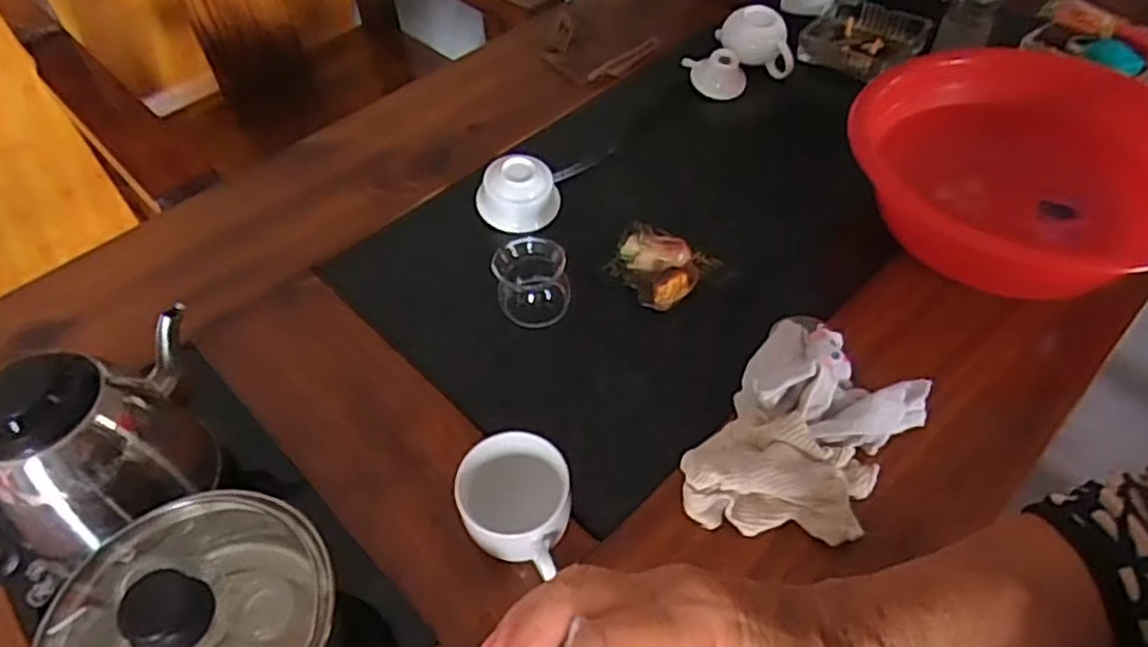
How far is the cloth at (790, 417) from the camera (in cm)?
55.2
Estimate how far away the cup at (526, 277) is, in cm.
66.1
